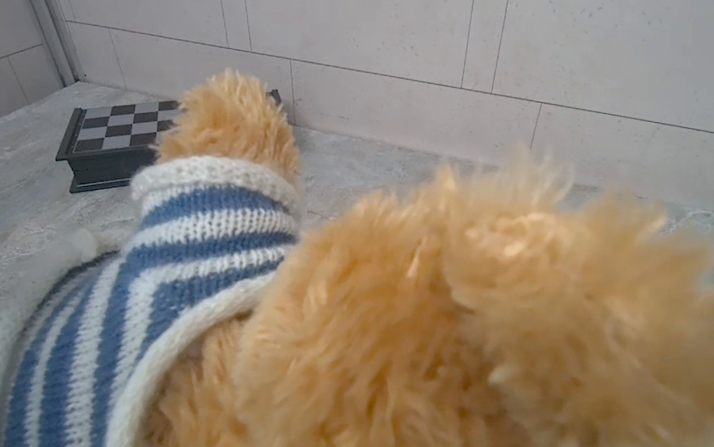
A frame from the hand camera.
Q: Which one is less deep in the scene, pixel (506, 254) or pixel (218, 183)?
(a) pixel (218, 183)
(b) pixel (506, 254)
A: b
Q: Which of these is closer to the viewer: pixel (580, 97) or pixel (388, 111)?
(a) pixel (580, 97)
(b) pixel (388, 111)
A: a
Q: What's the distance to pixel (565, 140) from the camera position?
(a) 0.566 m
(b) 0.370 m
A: a
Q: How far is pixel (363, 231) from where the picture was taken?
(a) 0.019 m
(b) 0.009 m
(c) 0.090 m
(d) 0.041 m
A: c
